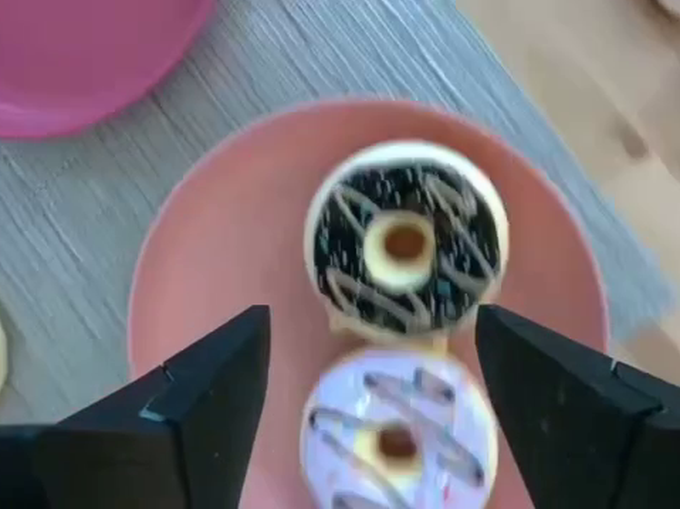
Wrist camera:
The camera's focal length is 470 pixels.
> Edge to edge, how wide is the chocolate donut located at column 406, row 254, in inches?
3.0 in
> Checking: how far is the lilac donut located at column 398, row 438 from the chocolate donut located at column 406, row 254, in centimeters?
7.2 cm
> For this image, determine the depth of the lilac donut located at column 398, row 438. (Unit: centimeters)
18.0 cm
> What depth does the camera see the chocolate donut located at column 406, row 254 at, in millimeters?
181 mm
